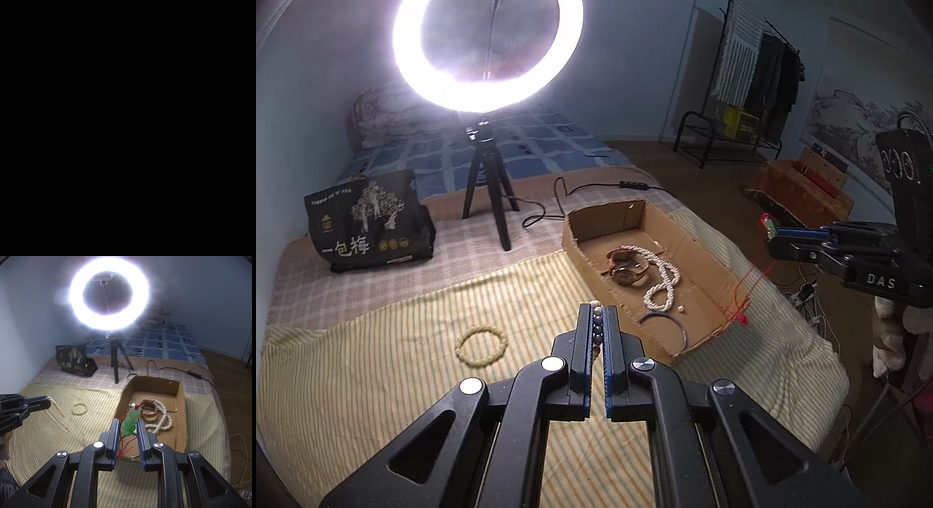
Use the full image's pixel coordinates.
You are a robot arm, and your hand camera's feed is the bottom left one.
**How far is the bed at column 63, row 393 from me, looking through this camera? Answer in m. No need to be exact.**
0.46 metres

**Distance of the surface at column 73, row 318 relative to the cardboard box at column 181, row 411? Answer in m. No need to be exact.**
1.04 metres

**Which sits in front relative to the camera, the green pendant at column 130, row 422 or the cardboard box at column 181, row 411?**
the green pendant

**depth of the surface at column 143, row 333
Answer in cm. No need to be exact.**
101 centimetres

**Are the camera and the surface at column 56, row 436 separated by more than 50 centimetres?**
no

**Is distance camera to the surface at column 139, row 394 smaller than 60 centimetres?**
yes

